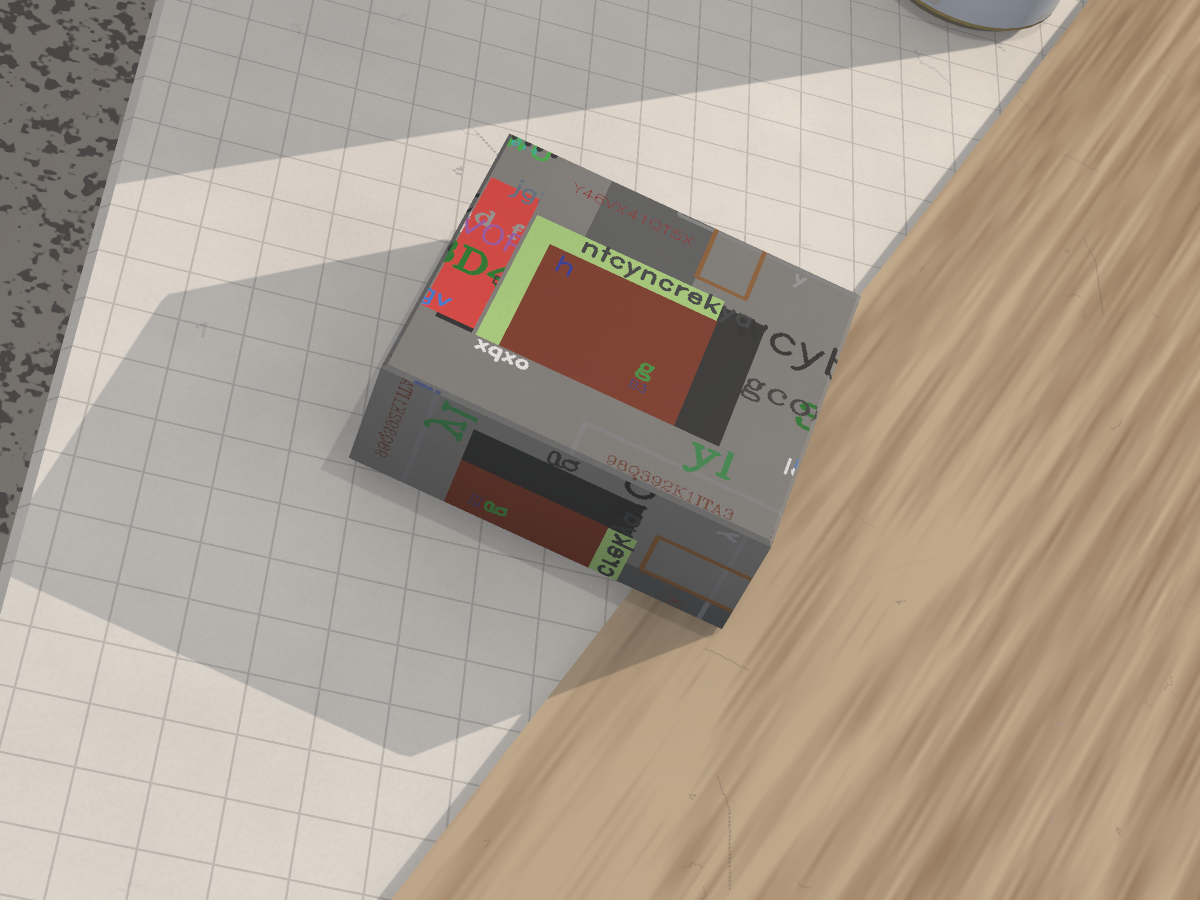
Does the box near 609,381 sit beyond the 300 mm mark from the camera? Return a boolean.

true

Who's closer to the camera, the point at 699,172 or the point at 140,731?

the point at 140,731

I'd like the distance from the camera to the point at 56,502. Give it in mm.

437 mm

What's the distance between the point at 142,293 and the point at 427,777 in mm?

116 mm

Not the pixel distance, the real one: how far is the point at 56,502 from the box near 609,381 in mm?

103 mm

